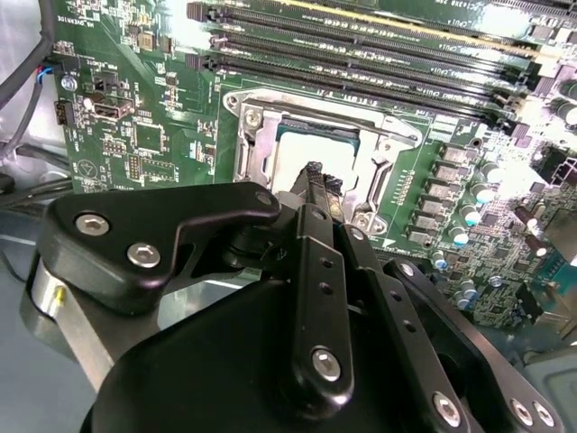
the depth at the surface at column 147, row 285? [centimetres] 7 centimetres.
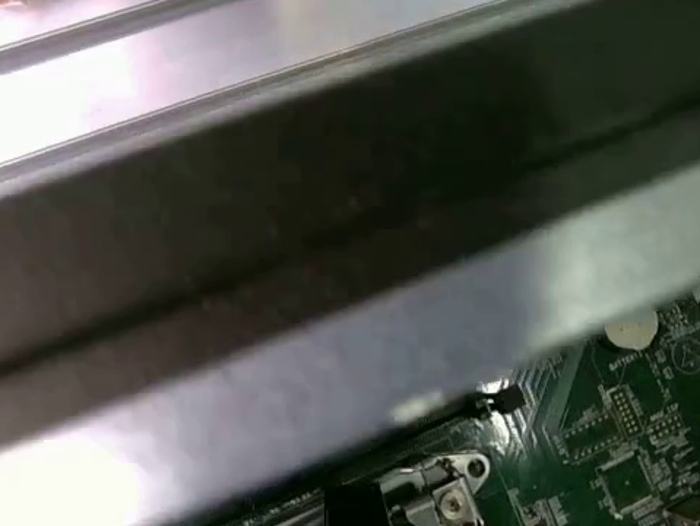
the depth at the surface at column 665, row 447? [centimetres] 19 centimetres.
